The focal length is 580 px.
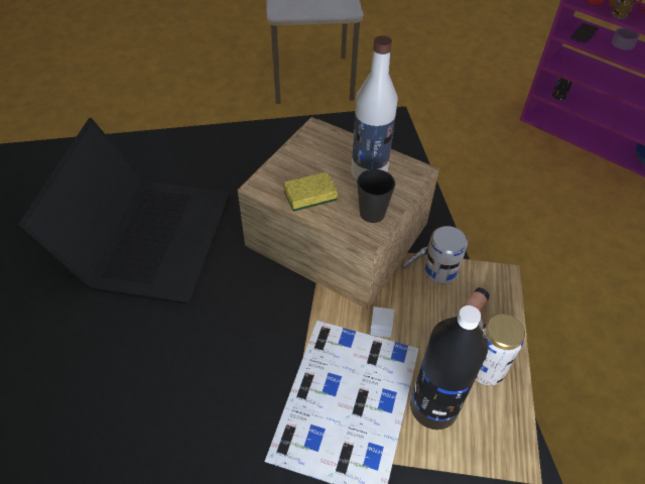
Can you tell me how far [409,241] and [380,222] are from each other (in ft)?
0.56

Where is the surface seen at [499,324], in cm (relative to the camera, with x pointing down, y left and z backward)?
(14.3, -30.7, -100.5)

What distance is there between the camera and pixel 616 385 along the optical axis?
78.27 inches

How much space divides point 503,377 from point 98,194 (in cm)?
91.9

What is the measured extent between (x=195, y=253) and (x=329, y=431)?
1.600ft

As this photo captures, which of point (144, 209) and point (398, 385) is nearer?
point (398, 385)

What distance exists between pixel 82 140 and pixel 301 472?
82.0 cm

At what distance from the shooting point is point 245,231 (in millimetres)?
1254

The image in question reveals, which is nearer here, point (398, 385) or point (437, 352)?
point (437, 352)

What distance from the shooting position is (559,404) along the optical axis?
6.366ft

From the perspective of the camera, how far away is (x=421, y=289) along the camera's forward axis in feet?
4.03

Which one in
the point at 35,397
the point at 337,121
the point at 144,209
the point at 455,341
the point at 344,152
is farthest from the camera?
the point at 337,121

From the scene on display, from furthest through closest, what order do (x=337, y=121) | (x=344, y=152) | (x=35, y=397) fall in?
(x=337, y=121), (x=344, y=152), (x=35, y=397)

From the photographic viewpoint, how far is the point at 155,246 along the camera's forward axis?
1.28 m

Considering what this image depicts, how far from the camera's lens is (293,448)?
1009 mm

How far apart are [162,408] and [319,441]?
0.29 metres

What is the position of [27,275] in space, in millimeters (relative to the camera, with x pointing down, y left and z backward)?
(72, 630, -1238)

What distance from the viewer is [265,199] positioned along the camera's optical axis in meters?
1.15

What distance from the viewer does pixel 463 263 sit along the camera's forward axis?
1.27 meters

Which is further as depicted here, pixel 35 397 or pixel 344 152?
pixel 344 152

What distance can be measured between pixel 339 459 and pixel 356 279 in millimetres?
336

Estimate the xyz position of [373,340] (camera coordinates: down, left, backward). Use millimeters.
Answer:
(195, -101, -1149)

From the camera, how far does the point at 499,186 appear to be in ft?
8.54
